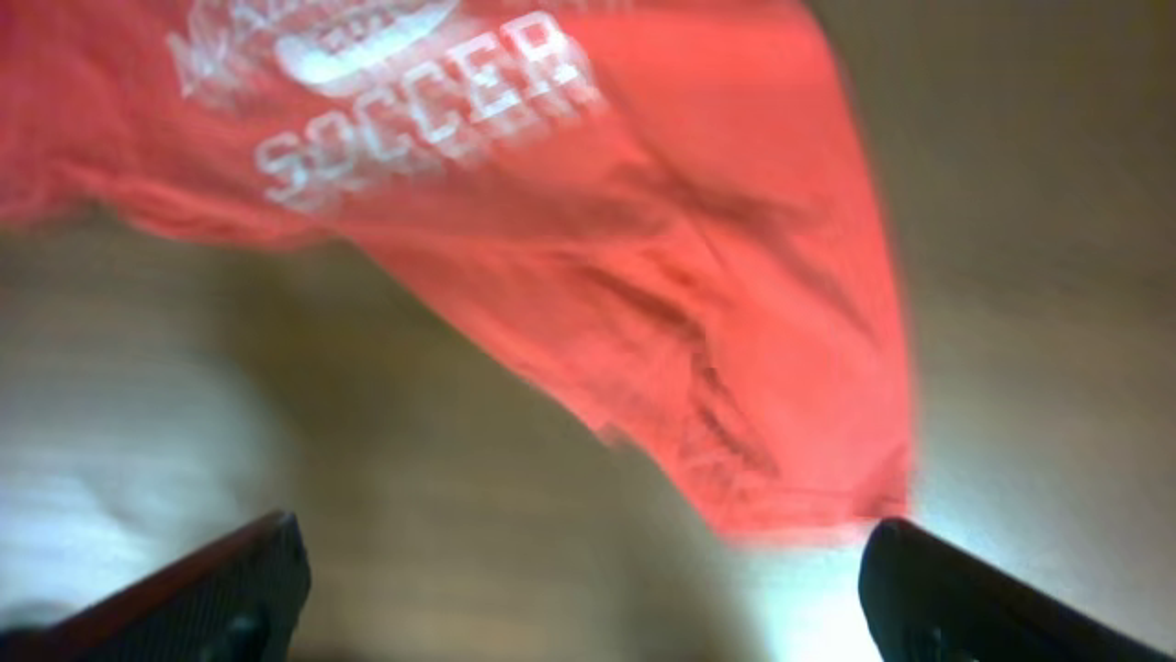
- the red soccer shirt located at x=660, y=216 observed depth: 0.422 meters
